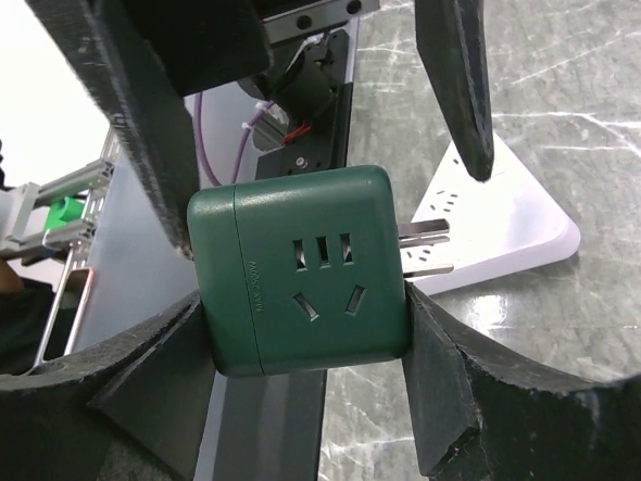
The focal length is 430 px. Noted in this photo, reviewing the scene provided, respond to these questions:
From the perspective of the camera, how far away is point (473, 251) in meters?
0.297

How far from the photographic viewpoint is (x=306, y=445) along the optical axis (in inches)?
14.31

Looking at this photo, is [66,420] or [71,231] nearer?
[66,420]

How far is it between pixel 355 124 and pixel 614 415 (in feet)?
1.471

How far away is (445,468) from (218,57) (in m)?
0.149

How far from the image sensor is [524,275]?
1.019 feet

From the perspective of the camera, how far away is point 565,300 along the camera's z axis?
0.290 m

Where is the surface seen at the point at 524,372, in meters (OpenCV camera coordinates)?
(0.034, 0.022, 0.070)

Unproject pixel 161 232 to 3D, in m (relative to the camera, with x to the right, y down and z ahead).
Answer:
(-0.229, -0.011, 0.617)

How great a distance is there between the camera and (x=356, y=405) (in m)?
0.352

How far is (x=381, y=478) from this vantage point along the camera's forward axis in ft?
1.049

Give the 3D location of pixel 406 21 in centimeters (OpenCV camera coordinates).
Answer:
(9.7, -24.7, 47.5)

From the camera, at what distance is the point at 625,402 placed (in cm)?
3.9

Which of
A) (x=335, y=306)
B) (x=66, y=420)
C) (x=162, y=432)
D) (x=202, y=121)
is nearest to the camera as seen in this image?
(x=66, y=420)

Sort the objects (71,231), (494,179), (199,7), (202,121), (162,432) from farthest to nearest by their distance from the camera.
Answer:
(71,231) → (202,121) → (494,179) → (199,7) → (162,432)

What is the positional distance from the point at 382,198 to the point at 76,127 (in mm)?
1062

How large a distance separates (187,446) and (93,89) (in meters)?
0.099

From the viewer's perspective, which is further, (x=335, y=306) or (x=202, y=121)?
(x=202, y=121)

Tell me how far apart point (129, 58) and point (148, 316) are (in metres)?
0.501

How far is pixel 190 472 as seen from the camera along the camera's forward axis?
113 millimetres

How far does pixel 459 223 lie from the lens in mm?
314

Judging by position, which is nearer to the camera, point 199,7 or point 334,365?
point 334,365
